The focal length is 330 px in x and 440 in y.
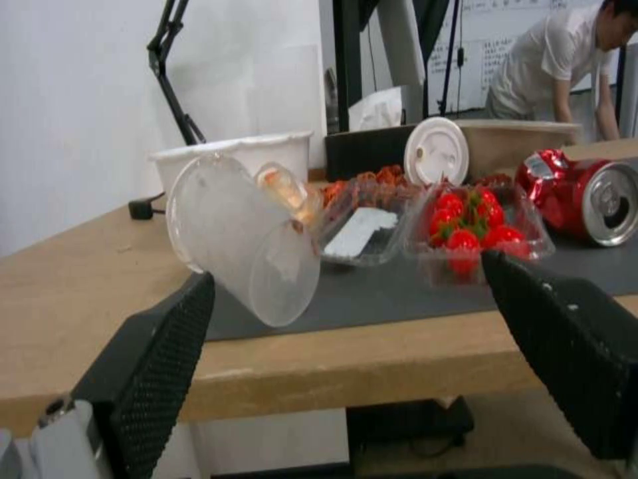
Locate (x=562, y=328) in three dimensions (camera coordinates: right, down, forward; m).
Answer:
(0.059, 0.015, 0.079)

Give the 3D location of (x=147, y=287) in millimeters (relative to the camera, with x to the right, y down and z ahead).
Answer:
(-175, 31, 323)

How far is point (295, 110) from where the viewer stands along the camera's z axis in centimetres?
75.1

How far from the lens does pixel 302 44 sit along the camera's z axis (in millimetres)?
746

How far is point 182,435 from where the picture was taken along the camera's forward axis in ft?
2.853

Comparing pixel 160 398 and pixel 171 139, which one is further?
pixel 171 139

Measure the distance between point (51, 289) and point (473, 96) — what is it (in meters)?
2.725

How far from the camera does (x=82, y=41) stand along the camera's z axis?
73.5cm

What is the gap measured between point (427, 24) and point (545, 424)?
117.8 cm

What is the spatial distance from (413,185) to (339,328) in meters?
0.254

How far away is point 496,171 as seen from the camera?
0.443 metres

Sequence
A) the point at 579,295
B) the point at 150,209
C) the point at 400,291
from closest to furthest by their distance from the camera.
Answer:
the point at 579,295, the point at 400,291, the point at 150,209

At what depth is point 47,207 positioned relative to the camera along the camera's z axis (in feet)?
2.681

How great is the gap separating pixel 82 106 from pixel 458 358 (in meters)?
0.925

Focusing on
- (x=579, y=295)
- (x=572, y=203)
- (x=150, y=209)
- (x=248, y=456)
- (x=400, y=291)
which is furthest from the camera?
(x=248, y=456)

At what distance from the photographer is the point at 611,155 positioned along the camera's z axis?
23.99 inches

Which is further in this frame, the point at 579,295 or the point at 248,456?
the point at 248,456

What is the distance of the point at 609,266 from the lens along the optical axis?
245 mm

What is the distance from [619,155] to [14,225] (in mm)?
1368

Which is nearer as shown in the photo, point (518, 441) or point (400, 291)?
point (400, 291)

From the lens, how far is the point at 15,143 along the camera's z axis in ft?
2.550

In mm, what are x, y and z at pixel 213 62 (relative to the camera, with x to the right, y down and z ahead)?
(-253, -323, 756)

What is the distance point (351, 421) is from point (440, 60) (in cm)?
211.9
